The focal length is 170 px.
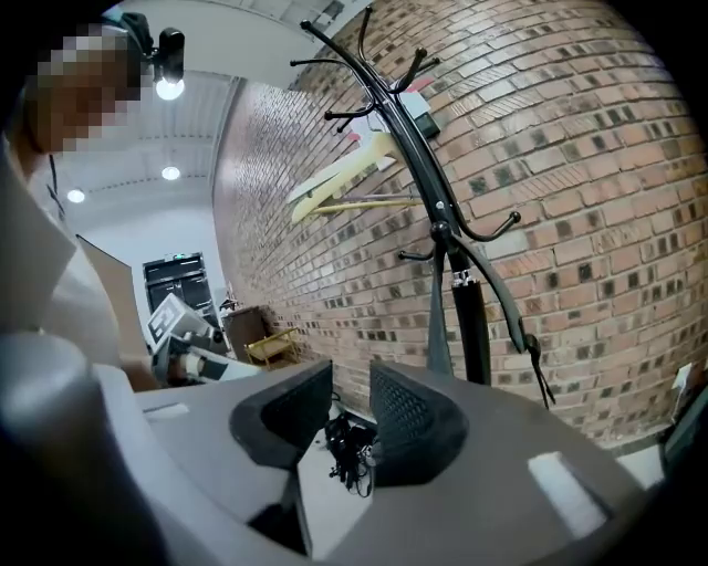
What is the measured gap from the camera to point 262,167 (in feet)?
3.954

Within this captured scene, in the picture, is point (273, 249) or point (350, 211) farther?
point (273, 249)

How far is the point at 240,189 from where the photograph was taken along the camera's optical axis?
5.721 ft

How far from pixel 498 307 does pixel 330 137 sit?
98.2 centimetres

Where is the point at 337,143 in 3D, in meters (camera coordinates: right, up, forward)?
(-0.077, 0.641, 0.640)

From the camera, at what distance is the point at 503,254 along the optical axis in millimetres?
363

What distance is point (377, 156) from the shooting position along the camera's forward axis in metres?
0.275

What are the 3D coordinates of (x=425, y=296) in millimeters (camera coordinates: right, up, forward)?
(244, -52, 549)

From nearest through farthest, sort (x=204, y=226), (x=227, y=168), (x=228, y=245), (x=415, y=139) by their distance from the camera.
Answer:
1. (x=415, y=139)
2. (x=227, y=168)
3. (x=228, y=245)
4. (x=204, y=226)

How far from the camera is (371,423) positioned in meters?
0.924

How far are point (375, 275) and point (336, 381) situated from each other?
880mm

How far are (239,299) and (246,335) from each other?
1.876 metres

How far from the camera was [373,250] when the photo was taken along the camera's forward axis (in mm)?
654

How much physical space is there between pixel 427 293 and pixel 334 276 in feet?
1.543

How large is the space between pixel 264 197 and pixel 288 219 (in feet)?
1.612

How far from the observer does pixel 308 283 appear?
1037mm

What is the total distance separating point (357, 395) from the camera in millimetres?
959

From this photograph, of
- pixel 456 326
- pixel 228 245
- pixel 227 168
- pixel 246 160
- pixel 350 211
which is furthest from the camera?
pixel 228 245

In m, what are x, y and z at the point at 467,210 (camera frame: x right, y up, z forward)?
(0.320, 0.203, 0.402)

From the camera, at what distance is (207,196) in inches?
167.57

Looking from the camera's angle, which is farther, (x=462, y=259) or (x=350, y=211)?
(x=350, y=211)

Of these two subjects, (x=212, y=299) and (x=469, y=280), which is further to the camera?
(x=212, y=299)

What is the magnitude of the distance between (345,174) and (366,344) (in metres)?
0.738
